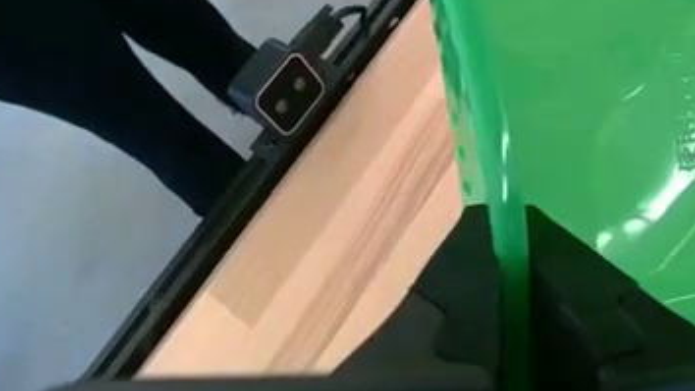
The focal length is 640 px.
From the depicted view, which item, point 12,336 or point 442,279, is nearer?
point 442,279

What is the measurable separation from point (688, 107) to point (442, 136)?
0.225 metres

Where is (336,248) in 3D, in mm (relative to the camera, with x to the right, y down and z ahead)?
(-5, 32, 398)

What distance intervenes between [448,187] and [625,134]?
0.204m

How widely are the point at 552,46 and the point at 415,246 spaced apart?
21.7 cm

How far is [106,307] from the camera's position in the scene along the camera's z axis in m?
1.527

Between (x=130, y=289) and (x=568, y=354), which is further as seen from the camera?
(x=130, y=289)

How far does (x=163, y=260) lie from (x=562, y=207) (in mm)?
1411

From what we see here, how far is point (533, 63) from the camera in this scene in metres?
0.176

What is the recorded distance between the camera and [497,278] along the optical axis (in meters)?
0.078

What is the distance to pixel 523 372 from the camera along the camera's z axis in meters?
0.086

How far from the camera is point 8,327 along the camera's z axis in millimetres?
1618

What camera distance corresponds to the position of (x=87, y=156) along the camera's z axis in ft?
5.678

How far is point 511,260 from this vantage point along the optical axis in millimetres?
85

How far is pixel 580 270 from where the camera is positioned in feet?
0.256

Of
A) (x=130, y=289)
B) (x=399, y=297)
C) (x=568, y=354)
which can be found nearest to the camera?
(x=568, y=354)

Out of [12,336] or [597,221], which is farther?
[12,336]

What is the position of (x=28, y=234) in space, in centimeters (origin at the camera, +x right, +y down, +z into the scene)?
(-77.0, 9.0, 170.3)

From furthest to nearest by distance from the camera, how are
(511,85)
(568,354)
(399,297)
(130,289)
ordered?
1. (130,289)
2. (399,297)
3. (511,85)
4. (568,354)

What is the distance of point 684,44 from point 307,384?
18.1cm

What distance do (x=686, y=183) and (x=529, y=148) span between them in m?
0.052

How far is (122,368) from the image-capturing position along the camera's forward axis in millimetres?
424

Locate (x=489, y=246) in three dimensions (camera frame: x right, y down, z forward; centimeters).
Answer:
(2.0, 0.7, 8.7)
